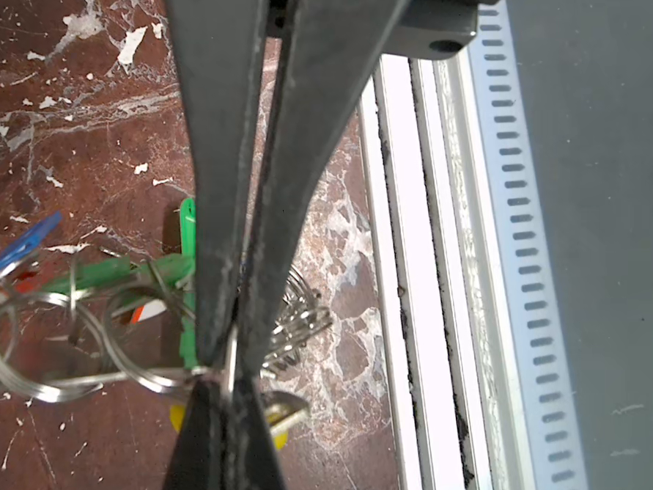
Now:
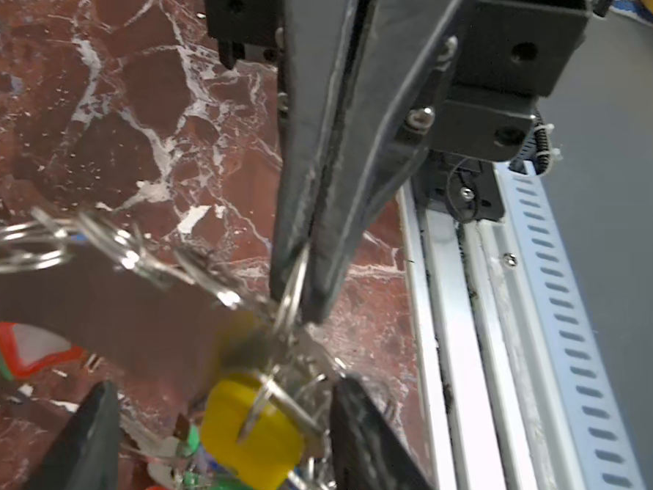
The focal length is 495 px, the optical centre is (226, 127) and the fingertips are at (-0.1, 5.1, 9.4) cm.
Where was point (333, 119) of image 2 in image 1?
[245, 200]
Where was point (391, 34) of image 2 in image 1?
[313, 79]
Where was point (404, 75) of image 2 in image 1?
[331, 135]
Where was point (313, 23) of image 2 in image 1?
[210, 66]
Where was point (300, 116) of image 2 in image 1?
[206, 194]
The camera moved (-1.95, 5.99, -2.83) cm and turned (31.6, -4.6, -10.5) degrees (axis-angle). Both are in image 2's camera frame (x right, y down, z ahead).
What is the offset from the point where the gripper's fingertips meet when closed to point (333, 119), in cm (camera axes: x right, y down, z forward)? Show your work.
In image 1: (245, 200)
Lens distortion: small
Corrected for the turn = (245, 200) rotated by (-31.6, 4.6, 10.5) degrees = (249, 550)
Disparity in y = 550 − 119 = 431 px
Pixels from centre = 550 − 127 = 423 px
Depth = (focal length × move down − pixels from centre × move ahead) / disparity = (495 × 5.99 − 423 × (-2.83)) / 431 = (2965.05 − (-1197.09)) / 431 = 4162.14 / 431 = 9.7 cm
Right of the camera = (x − centre x) × depth / focal length = (333 − 226) × 9.7 / 495 = 2.1 cm
Down from the camera = (y − centre y) × depth / focal length = (119 − 127) × 9.7 / 495 = -0.2 cm
From the fingertips = (right, down, depth) − fingertips = (2.1, -0.2, 9.7) − (-0.1, 5.1, 9.4) = (2.2, -5.3, 0.3) cm
Between the fingers? no
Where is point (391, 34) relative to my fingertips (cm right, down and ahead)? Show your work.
In image 1: (313, 79)
Lens distortion: small
Corrected for the turn = (313, 79) rotated by (-31.6, 4.6, 10.5) degrees = (349, 394)
Disparity in y = 394 − 34 = 360 px
Pixels from centre = 394 − 127 = 267 px
Depth = (focal length × move down − pixels from centre × move ahead) / disparity = (495 × 5.99 − 267 × (-2.83)) / 360 = (2965.05 − (-755.61)) / 360 = 3720.66 / 360 = 10.3 cm
Right of the camera ≈ 3.5 cm
Down from the camera ≈ -1.8 cm
From the fingertips = (right, down, depth) − fingertips = (3.5, -1.8, 10.3) − (-0.1, 5.1, 9.4) = (3.6, -6.9, 0.9) cm
Between the fingers? no
